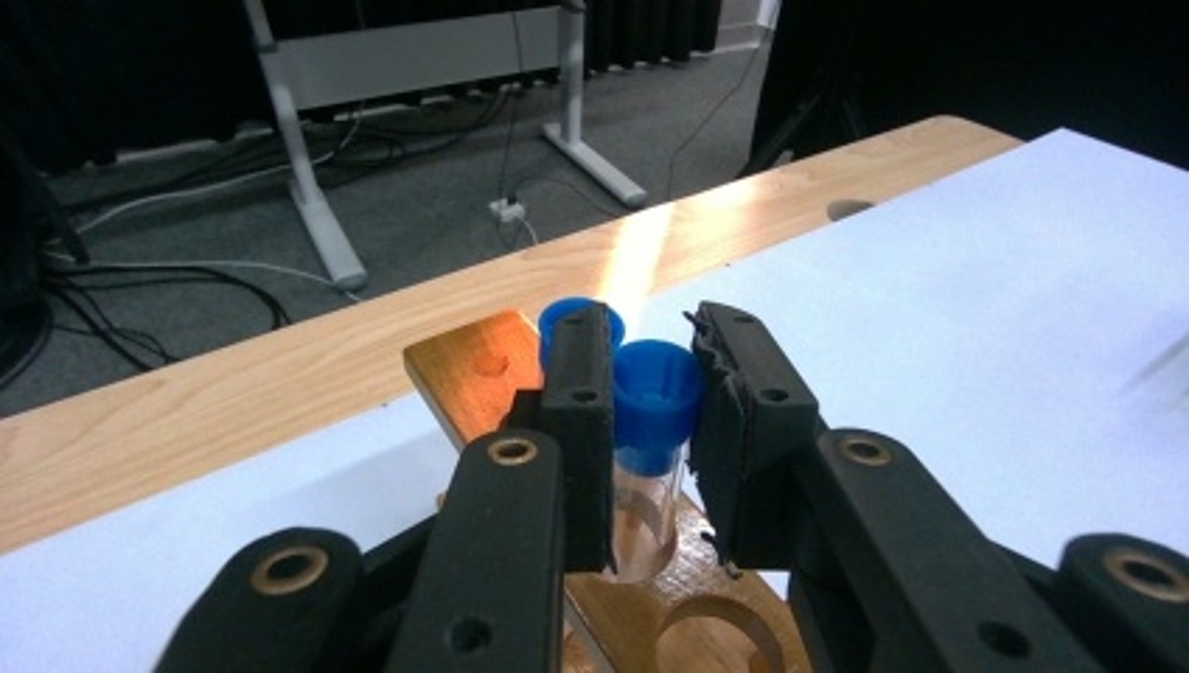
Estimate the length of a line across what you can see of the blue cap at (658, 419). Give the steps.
True size ~ 2.1 cm
Opposite edges: (658, 340), (658, 475)
Size in the image = 475 - 340 = 135 px
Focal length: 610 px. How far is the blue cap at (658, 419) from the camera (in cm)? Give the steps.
Depth = focal length * true size / size in the image = 610 * 2.1 / 135 = 9.5 cm
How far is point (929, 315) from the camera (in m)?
0.322
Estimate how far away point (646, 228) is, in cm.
41.1
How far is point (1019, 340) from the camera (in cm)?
31.0
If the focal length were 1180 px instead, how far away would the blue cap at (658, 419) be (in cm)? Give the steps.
Depth = focal length * true size / size in the image = 1180 * 2.1 / 135 = 18.4 cm
